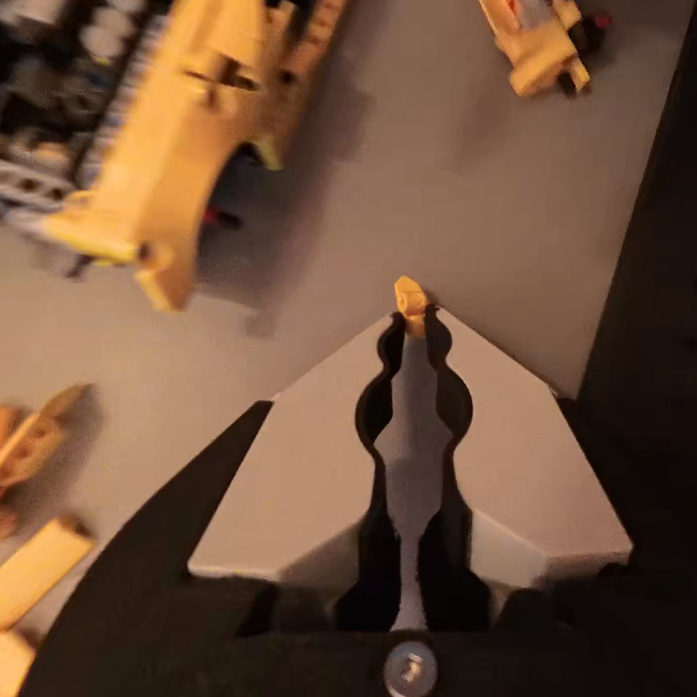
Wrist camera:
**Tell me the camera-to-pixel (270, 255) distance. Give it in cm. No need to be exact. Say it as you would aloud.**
Eighteen centimetres.

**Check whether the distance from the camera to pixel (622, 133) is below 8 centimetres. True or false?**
False.

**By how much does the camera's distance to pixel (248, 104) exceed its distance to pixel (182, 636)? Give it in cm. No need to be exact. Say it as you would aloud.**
Nine centimetres.

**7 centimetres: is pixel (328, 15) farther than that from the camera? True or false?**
True.

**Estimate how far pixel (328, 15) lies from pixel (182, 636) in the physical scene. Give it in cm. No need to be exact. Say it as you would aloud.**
Twenty centimetres.

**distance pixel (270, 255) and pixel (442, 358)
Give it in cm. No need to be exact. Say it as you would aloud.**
Eight centimetres.

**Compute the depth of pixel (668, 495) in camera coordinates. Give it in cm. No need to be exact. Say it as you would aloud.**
Thirteen centimetres.

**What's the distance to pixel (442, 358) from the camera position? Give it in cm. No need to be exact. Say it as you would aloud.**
Twelve centimetres.

